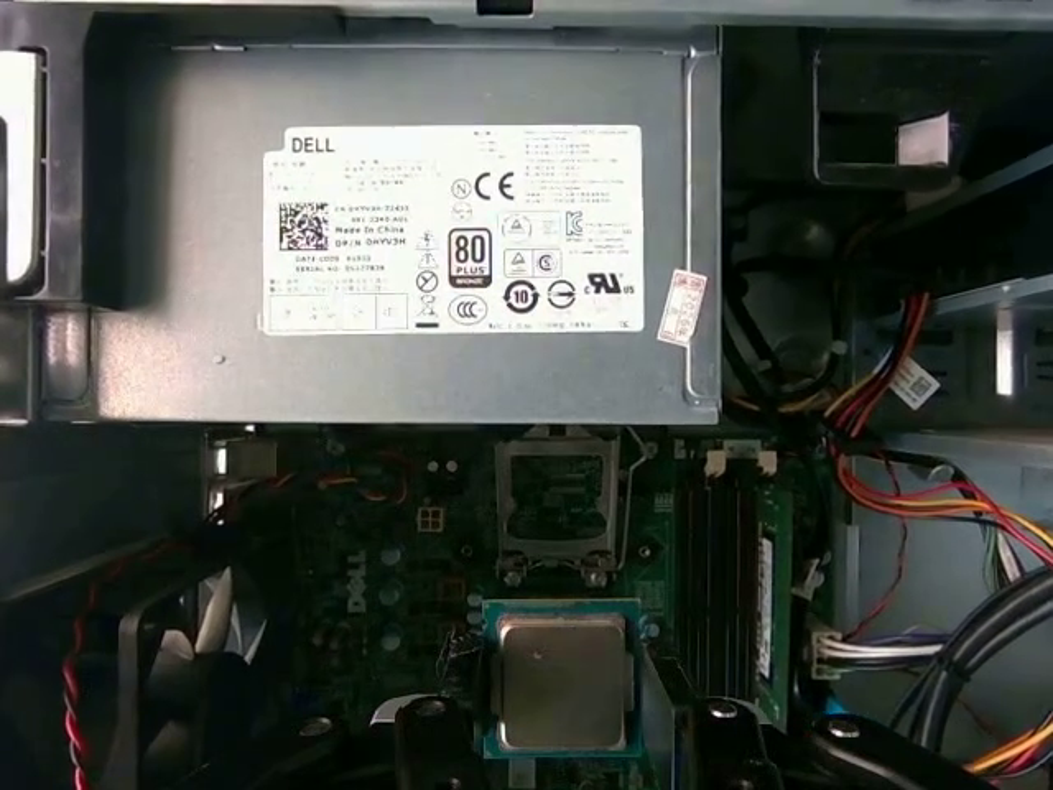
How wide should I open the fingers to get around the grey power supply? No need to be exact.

About 8 cm.

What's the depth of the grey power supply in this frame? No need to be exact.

About 13 cm.

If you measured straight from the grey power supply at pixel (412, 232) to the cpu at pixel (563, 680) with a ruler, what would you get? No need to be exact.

About 11 cm.

